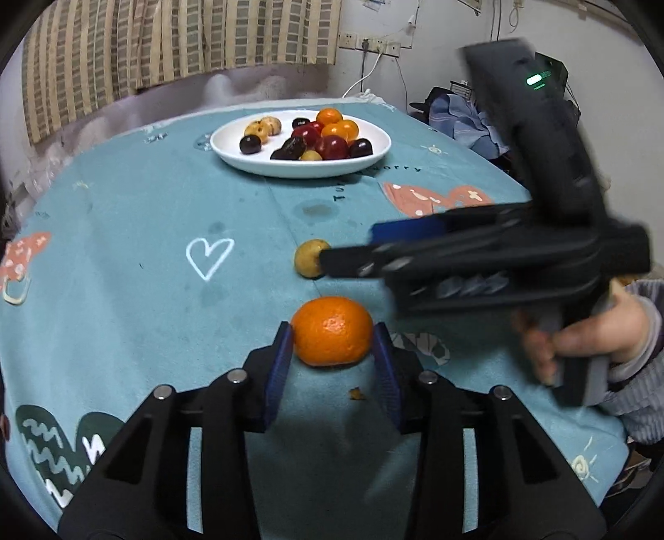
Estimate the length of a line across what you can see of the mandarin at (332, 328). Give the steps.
Actual size ~ 3.7 cm
Opposite edges: (328, 296), (337, 365)
Size in the image = sqrt((337 - 328)**2 + (365 - 296)**2) = 70 px
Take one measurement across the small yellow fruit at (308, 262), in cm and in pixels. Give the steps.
Actual size ~ 2.8 cm
Opposite edges: (305, 277), (315, 239)
Size in the image = sqrt((315 - 305)**2 + (277 - 239)**2) = 39 px
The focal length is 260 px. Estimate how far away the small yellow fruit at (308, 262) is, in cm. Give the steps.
Depth = focal length * actual size / size in the image = 260 * 2.8 / 39 = 18.7 cm
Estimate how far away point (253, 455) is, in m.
0.095
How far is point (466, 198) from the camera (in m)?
0.282
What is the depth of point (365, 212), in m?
0.242
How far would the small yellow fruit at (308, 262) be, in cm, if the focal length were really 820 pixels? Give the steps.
Depth = focal length * actual size / size in the image = 820 * 2.8 / 39 = 58.9 cm
